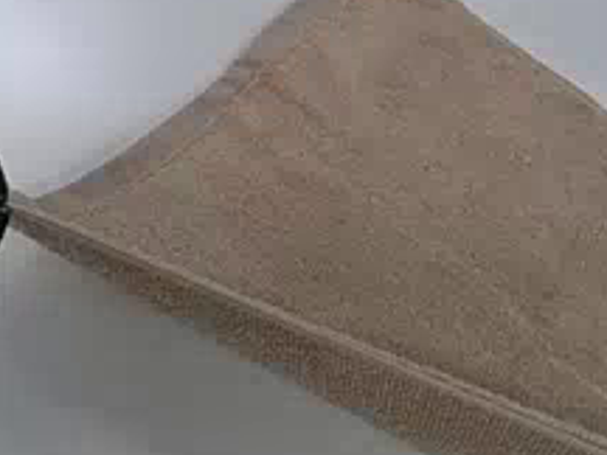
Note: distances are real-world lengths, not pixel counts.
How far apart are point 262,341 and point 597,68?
0.972ft

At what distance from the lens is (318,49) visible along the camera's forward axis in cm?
33.6

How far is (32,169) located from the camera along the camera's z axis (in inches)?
9.77

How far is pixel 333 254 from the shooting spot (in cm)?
28.5

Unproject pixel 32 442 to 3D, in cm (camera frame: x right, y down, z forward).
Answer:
(-9.8, 7.8, 21.0)

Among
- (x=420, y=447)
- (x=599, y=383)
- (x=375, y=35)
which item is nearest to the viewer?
(x=420, y=447)

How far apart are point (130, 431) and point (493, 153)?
0.240 metres

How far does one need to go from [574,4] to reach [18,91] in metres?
0.368

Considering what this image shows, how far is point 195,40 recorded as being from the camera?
0.309 m

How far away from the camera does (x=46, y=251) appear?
0.237 meters

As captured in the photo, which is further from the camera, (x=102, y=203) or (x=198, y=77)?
(x=198, y=77)

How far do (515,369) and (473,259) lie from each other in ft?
0.174

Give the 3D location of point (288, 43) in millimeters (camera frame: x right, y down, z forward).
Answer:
(-9, -100, 330)

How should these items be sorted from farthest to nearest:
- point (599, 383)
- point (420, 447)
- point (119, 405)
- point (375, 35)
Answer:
point (375, 35), point (599, 383), point (420, 447), point (119, 405)

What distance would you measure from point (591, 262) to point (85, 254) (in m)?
0.252

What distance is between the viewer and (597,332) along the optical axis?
0.316 meters

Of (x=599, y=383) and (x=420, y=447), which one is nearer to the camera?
(x=420, y=447)

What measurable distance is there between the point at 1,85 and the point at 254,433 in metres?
0.188

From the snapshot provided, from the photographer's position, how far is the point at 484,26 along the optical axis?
0.393m

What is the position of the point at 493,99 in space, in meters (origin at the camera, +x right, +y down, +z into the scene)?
(0.107, -0.074, 0.369)

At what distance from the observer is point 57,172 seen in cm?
25.2

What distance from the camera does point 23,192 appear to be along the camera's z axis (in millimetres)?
242

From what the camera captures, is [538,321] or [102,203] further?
[538,321]
